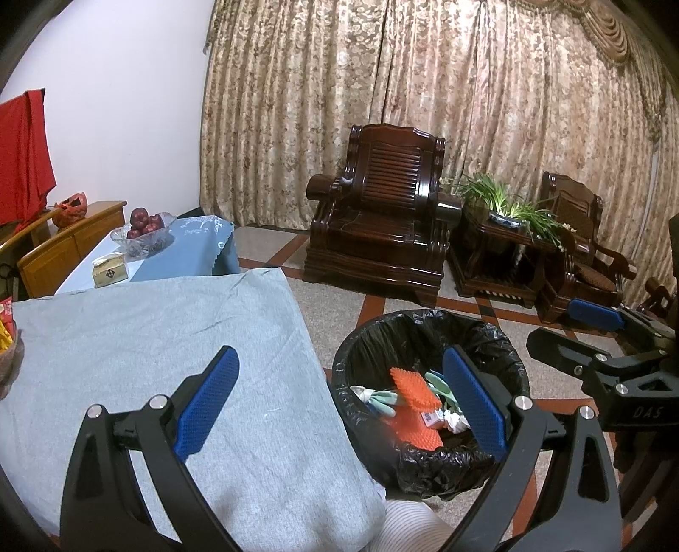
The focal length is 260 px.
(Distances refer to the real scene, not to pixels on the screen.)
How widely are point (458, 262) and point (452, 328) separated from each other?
136.3 cm

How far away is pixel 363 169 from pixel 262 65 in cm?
140.5

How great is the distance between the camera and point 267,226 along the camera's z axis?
2.399 metres

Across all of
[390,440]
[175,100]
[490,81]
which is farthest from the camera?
[175,100]

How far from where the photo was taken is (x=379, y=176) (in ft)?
5.819

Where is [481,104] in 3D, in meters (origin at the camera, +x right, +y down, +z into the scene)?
(1.067, -1.332, 1.454)

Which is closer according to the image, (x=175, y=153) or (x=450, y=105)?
(x=450, y=105)

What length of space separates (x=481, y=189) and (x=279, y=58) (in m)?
1.993

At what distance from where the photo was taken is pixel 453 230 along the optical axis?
76.20 inches

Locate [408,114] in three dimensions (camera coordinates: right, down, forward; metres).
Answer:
(0.508, -1.252, 1.654)

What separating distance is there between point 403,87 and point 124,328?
7.010 ft

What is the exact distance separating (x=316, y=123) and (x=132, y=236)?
176.5 centimetres

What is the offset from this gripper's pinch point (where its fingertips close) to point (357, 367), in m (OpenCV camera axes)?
(0.026, 0.120, 0.304)

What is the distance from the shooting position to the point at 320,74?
1667 mm

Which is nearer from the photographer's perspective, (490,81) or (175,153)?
(490,81)

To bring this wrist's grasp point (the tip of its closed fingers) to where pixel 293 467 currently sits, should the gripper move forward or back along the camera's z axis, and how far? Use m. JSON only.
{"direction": "forward", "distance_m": 0.125}

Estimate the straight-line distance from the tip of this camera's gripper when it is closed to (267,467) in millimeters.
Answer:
251

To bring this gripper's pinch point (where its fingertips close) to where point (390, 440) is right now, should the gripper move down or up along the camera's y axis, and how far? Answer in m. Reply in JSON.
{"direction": "down", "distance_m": 0.157}

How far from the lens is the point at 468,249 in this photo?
61.09 inches

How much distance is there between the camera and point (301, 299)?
4.648 feet

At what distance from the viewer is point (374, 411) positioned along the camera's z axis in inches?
15.76

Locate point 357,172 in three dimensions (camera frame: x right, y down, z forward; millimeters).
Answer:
(115, -766, 1778)

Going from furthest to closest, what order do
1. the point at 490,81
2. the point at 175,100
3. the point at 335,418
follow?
the point at 175,100, the point at 490,81, the point at 335,418

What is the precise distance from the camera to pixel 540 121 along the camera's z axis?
1.338 metres

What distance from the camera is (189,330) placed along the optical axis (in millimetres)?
445

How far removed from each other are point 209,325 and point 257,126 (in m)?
2.133

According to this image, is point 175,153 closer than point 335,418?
No
